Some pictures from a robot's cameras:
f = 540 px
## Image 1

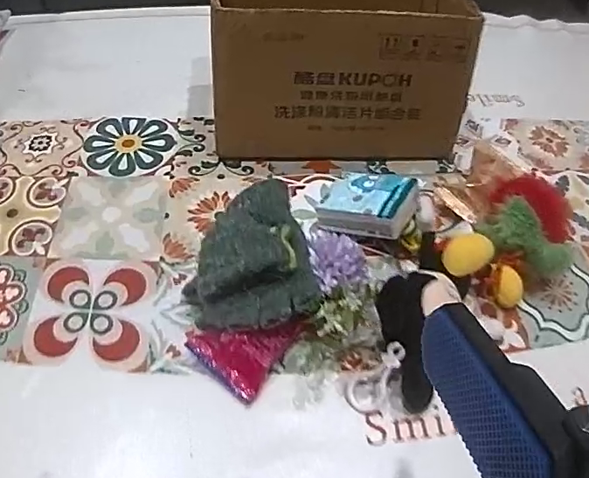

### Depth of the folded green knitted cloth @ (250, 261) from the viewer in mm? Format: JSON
{"estimate_mm": 332}

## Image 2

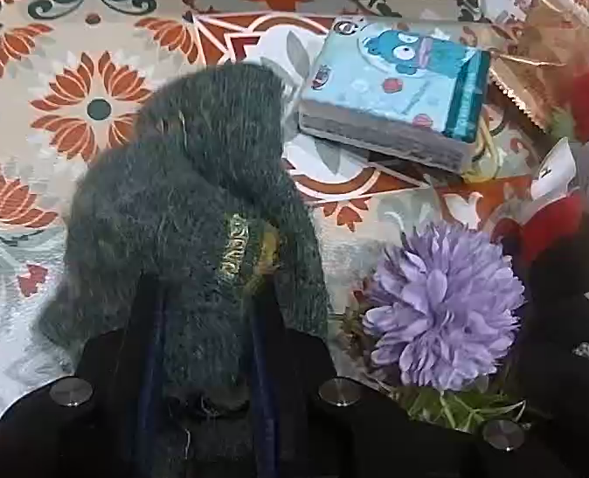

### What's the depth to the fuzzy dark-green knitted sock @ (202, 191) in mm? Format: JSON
{"estimate_mm": 138}

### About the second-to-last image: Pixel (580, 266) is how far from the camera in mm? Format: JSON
{"estimate_mm": 435}

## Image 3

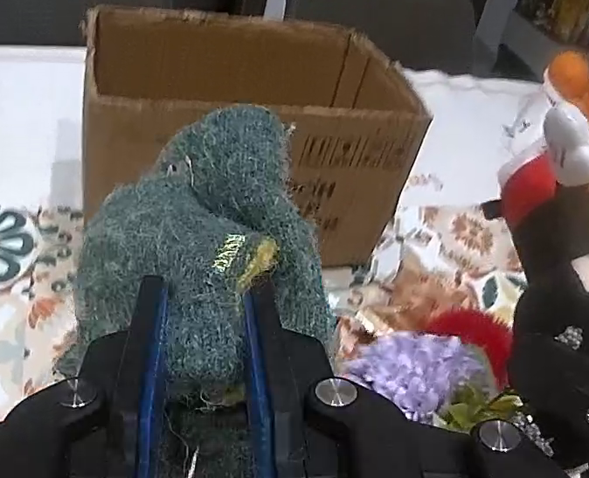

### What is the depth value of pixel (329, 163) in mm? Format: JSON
{"estimate_mm": 357}

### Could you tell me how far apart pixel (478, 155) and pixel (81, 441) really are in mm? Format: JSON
{"estimate_mm": 652}

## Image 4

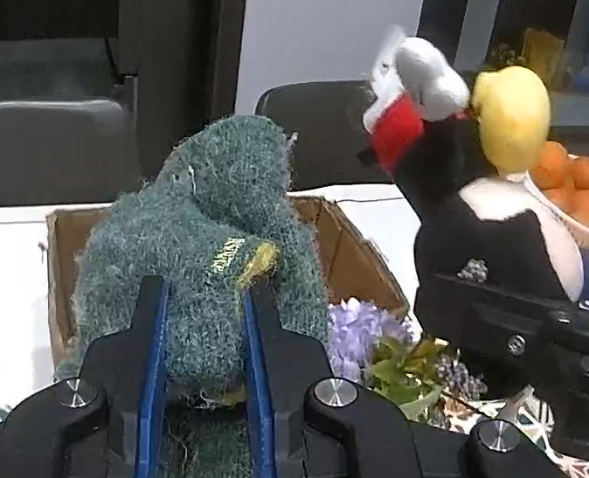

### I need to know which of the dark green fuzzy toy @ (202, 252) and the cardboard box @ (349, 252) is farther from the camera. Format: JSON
{"estimate": "cardboard box"}

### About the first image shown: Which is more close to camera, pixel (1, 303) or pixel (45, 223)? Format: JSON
{"estimate": "pixel (1, 303)"}

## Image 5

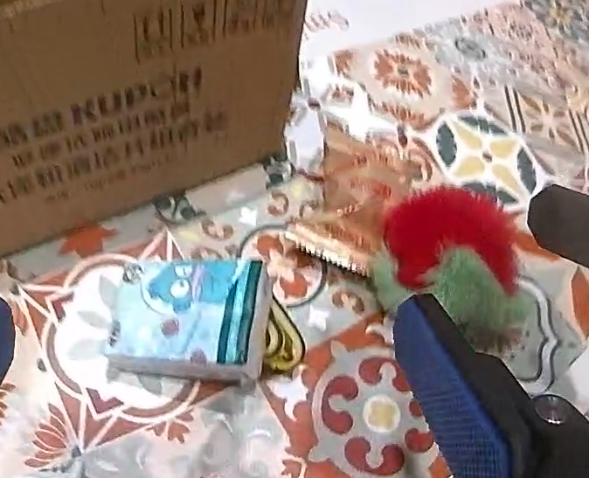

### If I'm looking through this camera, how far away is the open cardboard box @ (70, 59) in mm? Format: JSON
{"estimate_mm": 191}

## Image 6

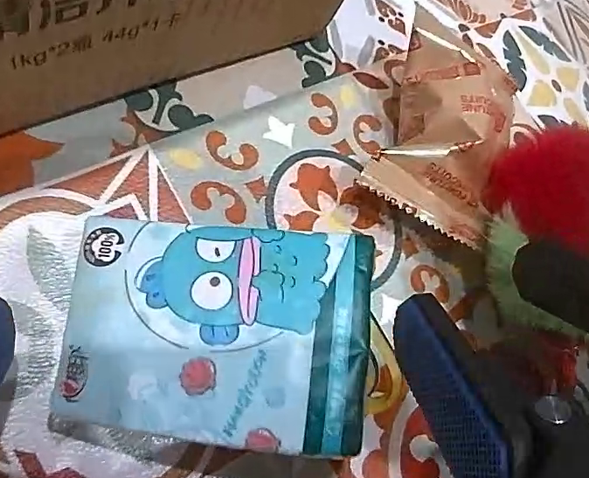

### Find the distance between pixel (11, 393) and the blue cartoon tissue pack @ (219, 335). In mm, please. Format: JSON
{"estimate_mm": 63}

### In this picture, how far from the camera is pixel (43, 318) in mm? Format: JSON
{"estimate_mm": 137}

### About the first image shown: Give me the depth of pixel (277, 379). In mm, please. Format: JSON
{"estimate_mm": 351}

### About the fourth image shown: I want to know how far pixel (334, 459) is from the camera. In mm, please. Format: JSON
{"estimate_mm": 76}

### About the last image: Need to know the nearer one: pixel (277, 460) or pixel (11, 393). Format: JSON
{"estimate": "pixel (11, 393)"}

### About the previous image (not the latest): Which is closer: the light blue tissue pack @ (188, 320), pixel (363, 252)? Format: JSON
{"estimate": "light blue tissue pack @ (188, 320)"}

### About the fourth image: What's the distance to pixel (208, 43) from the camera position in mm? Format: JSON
{"estimate_mm": 1471}

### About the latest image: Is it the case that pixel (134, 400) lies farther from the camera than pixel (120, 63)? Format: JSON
{"estimate": false}

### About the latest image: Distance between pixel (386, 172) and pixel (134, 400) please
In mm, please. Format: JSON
{"estimate_mm": 105}

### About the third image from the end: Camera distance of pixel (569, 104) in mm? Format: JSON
{"estimate_mm": 2629}

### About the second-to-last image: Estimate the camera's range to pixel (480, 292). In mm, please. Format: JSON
{"estimate_mm": 246}

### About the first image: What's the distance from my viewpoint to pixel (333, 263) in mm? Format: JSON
{"estimate_mm": 353}

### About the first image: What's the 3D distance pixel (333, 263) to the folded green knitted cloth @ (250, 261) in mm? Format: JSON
{"estimate_mm": 56}

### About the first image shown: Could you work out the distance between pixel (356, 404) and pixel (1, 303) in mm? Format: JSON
{"estimate_mm": 268}

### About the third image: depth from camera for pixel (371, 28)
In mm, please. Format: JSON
{"estimate_mm": 781}

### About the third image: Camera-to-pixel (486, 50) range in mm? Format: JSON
{"estimate_mm": 2911}

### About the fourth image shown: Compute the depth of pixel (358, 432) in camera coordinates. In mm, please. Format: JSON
{"estimate_mm": 76}

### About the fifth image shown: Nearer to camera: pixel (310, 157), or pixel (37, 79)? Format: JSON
{"estimate": "pixel (37, 79)"}

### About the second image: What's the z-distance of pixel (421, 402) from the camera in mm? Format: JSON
{"estimate_mm": 159}

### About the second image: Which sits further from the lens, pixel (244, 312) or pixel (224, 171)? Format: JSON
{"estimate": "pixel (224, 171)"}

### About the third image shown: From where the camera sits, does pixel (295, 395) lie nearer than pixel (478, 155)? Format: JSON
{"estimate": true}

